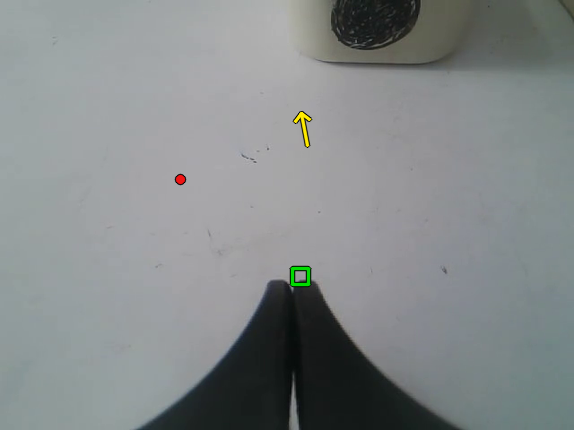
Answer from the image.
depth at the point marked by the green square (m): 0.229
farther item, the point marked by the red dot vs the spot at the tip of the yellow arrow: spot at the tip of the yellow arrow
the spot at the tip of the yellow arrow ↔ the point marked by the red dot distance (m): 0.102
